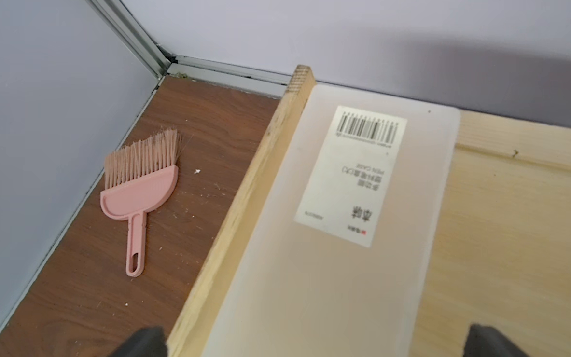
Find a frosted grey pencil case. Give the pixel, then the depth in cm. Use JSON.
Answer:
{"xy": [326, 273], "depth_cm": 14.8}

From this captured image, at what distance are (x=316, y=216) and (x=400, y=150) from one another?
0.05 m

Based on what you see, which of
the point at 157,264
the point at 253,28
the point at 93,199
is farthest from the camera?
the point at 93,199

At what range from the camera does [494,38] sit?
285 millimetres

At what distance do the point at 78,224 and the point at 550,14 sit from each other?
2.038ft

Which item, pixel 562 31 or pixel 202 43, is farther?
pixel 202 43

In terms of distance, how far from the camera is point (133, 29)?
0.53 meters

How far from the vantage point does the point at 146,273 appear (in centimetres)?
44.3

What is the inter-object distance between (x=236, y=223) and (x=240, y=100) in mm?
396

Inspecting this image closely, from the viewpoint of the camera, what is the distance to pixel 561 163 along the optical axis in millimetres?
140

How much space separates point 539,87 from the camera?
12.08 inches

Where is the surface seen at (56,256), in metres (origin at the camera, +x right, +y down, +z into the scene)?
(-0.337, 0.106, 0.499)

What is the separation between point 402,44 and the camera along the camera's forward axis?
332mm

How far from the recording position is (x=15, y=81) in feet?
1.47

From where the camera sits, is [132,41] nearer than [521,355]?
No

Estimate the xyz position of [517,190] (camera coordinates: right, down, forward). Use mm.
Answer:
(105, 5, 143)

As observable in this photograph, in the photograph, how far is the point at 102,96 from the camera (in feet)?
1.82

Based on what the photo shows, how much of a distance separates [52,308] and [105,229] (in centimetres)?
11.2
